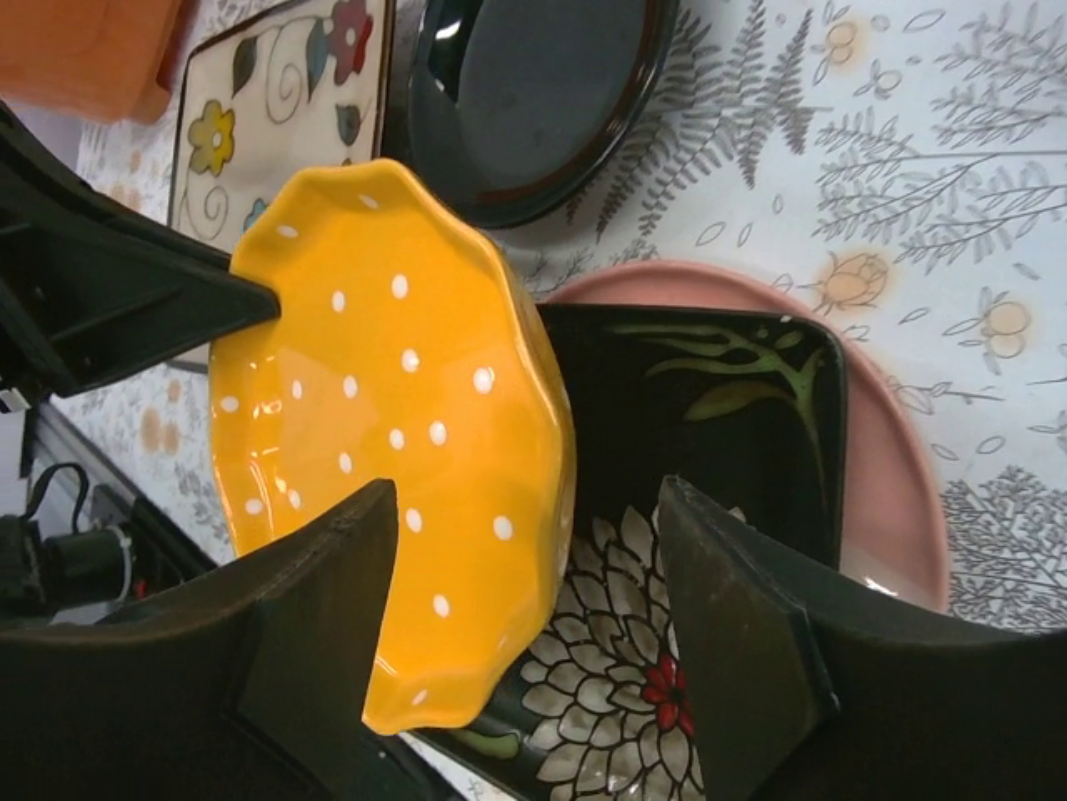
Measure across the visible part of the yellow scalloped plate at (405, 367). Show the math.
Actual size ≈ 17.8 cm
Edges: (356, 166), (429, 724)
Apparent size = √((429 - 356)² + (724 - 166)²) = 563 px
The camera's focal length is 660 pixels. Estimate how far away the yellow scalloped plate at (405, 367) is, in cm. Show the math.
Distance = focal length × actual size / apparent size = 660 × 17.8 / 563 = 20.9 cm
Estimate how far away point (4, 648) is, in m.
0.043
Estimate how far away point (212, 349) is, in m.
0.278
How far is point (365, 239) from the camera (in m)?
0.228
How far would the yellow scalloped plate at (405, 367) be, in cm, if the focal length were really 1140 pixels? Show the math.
Distance = focal length × actual size / apparent size = 1140 × 17.8 / 563 = 36.0 cm
